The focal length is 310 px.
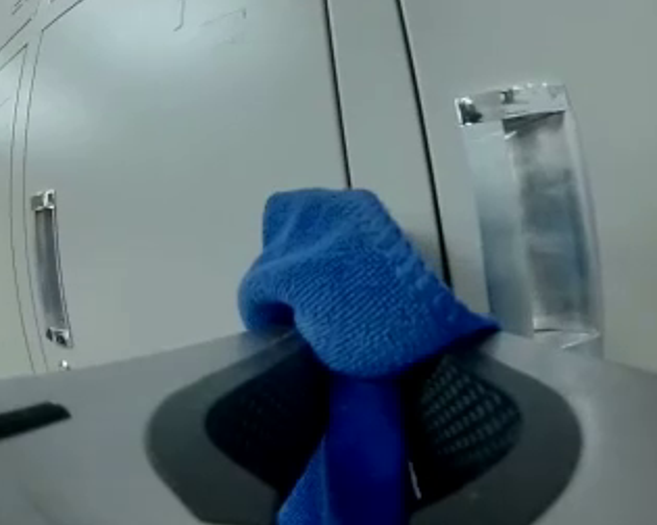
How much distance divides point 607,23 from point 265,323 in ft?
0.571

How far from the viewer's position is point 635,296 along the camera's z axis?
0.093m

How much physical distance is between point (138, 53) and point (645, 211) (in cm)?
26.1

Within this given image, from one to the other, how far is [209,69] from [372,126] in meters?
0.087

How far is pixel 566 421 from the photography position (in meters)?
0.050

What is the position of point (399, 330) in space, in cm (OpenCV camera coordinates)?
(1.8, 1.8, 8.1)

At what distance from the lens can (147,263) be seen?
0.523 ft

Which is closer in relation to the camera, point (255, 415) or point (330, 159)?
point (255, 415)

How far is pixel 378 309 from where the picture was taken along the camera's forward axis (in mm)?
80

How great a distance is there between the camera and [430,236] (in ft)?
0.371

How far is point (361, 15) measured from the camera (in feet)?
0.337

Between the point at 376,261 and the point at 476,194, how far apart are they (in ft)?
0.175

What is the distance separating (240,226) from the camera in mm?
137

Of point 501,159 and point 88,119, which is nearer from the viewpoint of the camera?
point 501,159

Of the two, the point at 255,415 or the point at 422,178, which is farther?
the point at 422,178

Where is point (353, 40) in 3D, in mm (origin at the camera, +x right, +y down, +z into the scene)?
(9, -89, 106)

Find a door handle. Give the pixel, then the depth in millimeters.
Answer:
[530,207], 99 millimeters

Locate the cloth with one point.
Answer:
[353, 378]

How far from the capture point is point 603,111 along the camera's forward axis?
0.271ft
